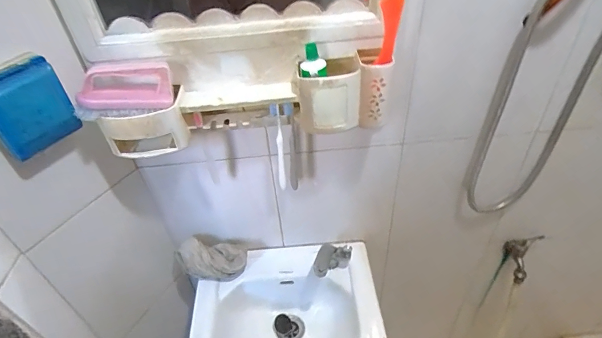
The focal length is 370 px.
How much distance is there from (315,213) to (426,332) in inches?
26.07

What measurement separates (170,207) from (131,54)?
13.34 inches

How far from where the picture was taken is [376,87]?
0.55m

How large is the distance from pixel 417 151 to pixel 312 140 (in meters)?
0.22

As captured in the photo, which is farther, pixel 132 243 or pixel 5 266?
pixel 132 243

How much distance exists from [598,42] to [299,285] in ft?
2.36

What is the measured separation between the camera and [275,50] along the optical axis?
0.56m

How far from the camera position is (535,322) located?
1.19 m

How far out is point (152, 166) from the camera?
688 mm

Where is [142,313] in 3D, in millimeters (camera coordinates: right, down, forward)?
(-357, 326, 836)

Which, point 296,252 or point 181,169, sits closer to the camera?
point 181,169

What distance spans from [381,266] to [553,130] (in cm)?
50.3

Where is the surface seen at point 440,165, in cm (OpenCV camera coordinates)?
(28.6, -0.8, 76.1)

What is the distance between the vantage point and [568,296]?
1140 mm

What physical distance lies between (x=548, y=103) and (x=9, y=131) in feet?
2.88

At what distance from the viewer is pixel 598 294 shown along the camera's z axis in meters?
1.12

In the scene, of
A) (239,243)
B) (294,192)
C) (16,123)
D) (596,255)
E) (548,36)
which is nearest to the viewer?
(16,123)

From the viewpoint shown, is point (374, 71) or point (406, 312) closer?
point (374, 71)

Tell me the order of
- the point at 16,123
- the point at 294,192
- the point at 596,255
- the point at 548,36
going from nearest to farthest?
the point at 16,123 → the point at 548,36 → the point at 294,192 → the point at 596,255

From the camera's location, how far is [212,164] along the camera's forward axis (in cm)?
69.6

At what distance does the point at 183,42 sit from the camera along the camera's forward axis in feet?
1.76

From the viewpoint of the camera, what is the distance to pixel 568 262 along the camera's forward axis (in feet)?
3.59

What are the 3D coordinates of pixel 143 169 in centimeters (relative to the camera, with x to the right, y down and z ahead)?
(-29.3, 0.2, 69.3)
